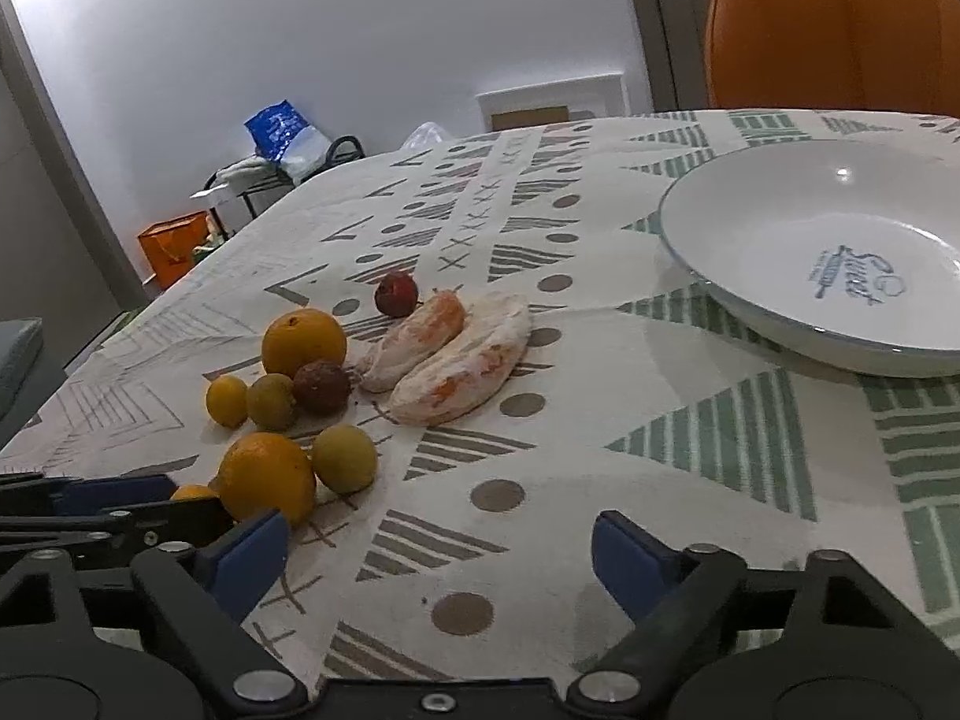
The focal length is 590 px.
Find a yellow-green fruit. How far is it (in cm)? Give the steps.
Position in the image: (344, 454)
Edges: (329, 428), (360, 489)
Span in pixels = sqrt((360 - 329)^2 + (489 - 428)^2) = 68 px
Actual span ≈ 2.6 cm
Depth = focal length * actual span / span in pixels = 590 * 2.6 / 68 = 22.6 cm
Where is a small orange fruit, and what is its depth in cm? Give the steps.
Position in the image: (301, 337)
Edges: (261, 352), (343, 331)
Span in pixels = sqrt((343 - 261)^2 + (352 - 331)^2) = 85 px
Actual span ≈ 4.2 cm
Depth = focal length * actual span / span in pixels = 590 * 4.2 / 85 = 29.2 cm
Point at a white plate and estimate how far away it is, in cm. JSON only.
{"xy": [861, 255], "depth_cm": 23.7}
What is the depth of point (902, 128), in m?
0.350
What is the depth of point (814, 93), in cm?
57.7
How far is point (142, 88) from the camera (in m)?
2.036
